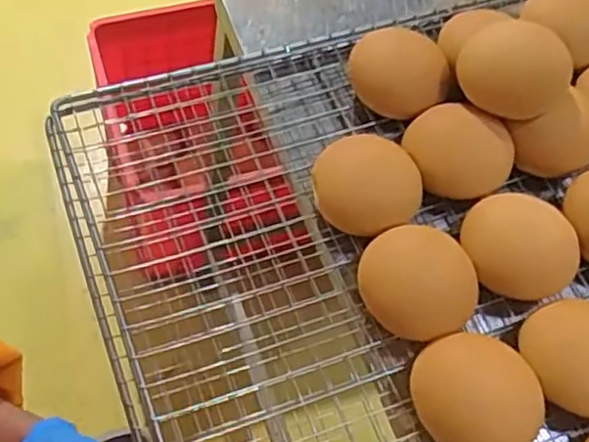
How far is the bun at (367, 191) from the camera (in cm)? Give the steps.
Endpoints: (311, 184), (423, 185)
Actual size ≈ 10.3 cm
Size in pixels = √((423 − 311)² + (185 − 184)²) = 112 px
Focal length ≈ 700 px
Depth = focal length × actual size ÷ size in pixels = 700 × 10.3 ÷ 112 = 64.4 cm
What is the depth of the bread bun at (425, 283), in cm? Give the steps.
Endpoints: (356, 283), (478, 283)
Actual size ≈ 10.5 cm
Size in pixels = 478 − 356 = 122 px
Depth = focal length × actual size ÷ size in pixels = 700 × 10.5 ÷ 122 = 60.2 cm
